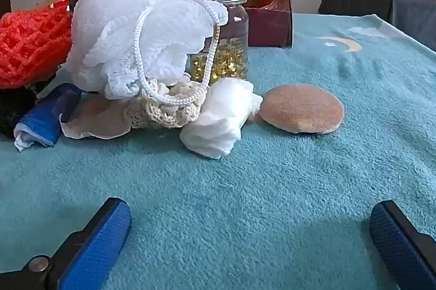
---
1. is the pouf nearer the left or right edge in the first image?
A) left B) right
A
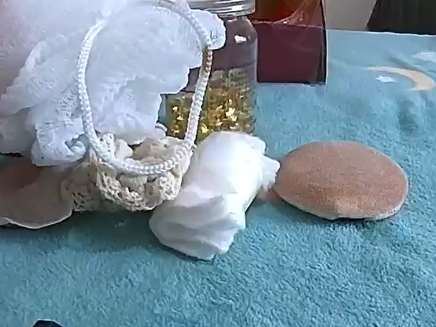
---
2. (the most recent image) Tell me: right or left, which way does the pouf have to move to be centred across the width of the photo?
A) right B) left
A
